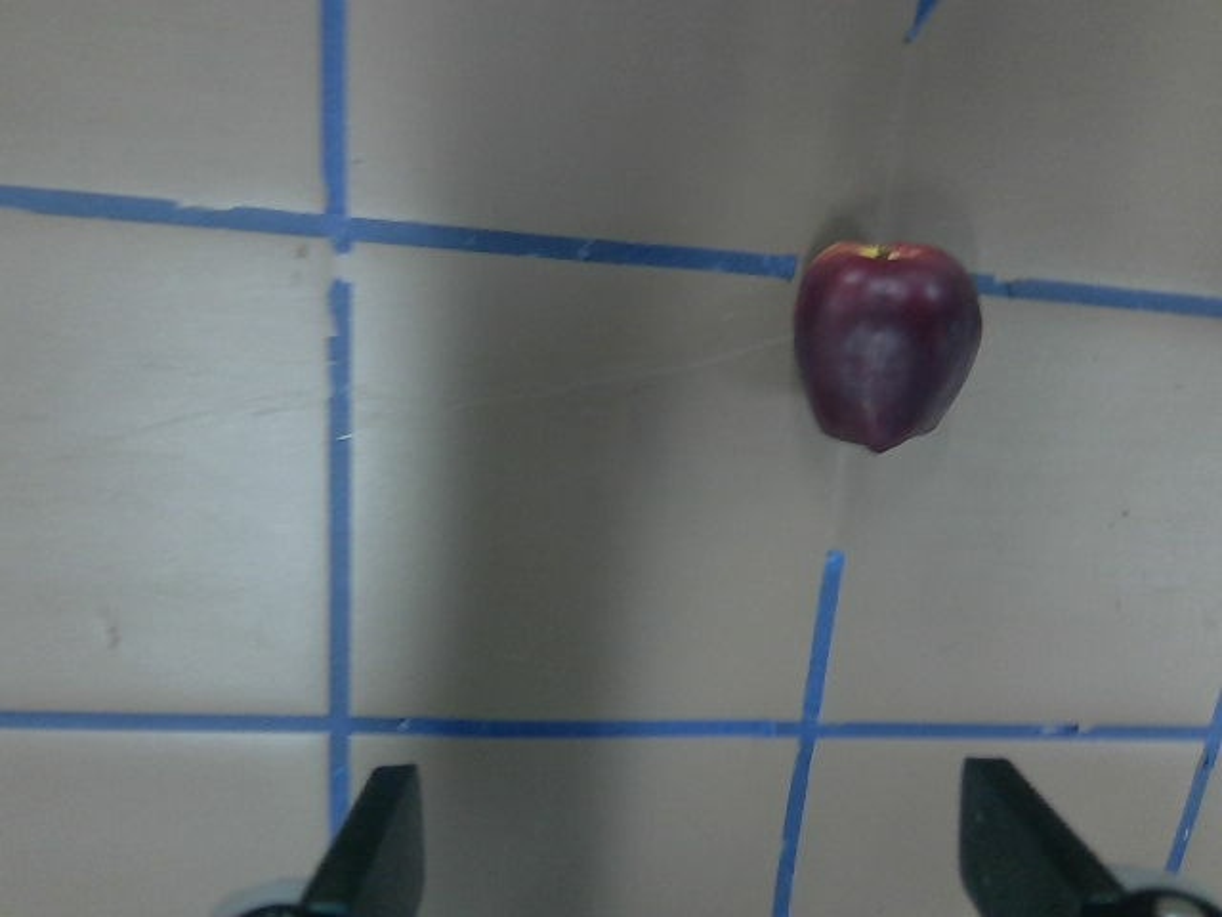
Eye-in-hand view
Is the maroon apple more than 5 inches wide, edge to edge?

Nope

